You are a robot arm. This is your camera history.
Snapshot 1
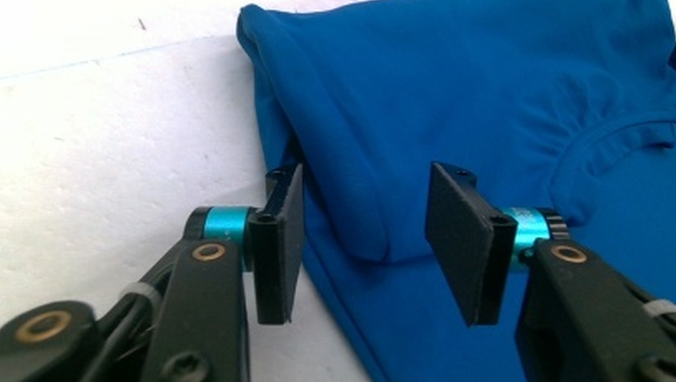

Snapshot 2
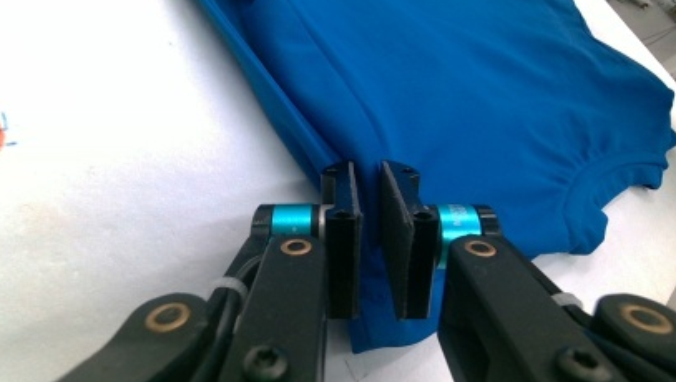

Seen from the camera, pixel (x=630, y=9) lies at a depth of 2.979 meters.
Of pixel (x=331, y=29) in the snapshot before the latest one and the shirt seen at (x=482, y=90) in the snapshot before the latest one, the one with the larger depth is the shirt seen at (x=482, y=90) in the snapshot before the latest one.
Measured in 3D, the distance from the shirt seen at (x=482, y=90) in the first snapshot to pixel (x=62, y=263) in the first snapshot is 0.175 meters.
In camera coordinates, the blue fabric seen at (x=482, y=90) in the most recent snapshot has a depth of 0.185 meters.
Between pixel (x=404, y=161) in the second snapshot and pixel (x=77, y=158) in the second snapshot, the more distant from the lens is pixel (x=404, y=161) in the second snapshot.
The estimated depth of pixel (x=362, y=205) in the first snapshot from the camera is 0.112 meters.
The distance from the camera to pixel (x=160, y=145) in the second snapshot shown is 0.099 meters.
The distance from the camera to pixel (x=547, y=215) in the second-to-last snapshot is 0.082 meters.
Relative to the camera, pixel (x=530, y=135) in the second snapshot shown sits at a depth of 0.188 meters.
